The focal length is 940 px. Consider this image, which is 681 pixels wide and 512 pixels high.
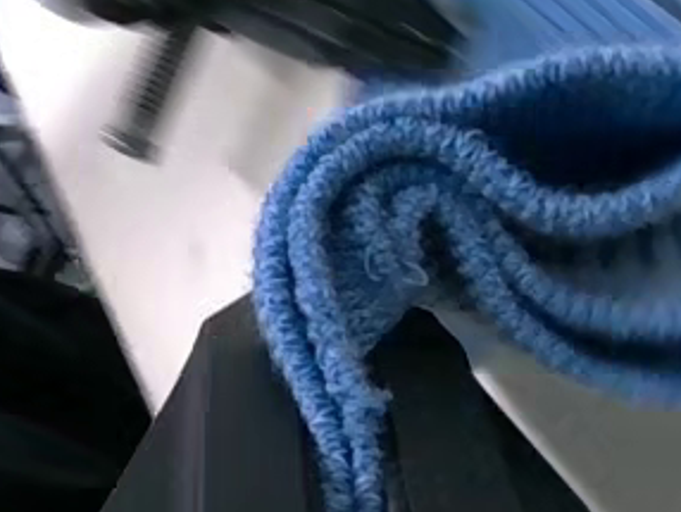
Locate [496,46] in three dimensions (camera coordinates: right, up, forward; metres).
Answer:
(0.033, 0.046, 0.206)

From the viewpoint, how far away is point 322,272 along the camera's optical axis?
0.235 feet

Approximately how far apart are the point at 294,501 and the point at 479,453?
0.014 meters

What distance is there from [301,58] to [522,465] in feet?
0.571

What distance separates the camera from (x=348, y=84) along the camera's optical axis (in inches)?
9.74

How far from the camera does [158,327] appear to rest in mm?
287

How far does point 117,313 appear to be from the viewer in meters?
0.304

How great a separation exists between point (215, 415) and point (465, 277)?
0.078ft

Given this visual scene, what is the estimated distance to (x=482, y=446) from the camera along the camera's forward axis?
0.068m

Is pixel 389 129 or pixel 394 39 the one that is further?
pixel 394 39

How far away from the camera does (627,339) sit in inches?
3.14

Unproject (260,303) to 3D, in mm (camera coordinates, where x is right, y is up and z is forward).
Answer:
(-6, -4, 72)

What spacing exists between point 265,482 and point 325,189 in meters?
0.024

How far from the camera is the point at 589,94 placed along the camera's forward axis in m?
0.084

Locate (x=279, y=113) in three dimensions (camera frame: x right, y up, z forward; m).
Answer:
(-0.018, 0.042, 0.272)

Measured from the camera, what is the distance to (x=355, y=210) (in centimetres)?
7.5

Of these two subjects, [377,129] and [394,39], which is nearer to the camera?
[377,129]

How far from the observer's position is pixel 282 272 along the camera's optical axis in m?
0.074
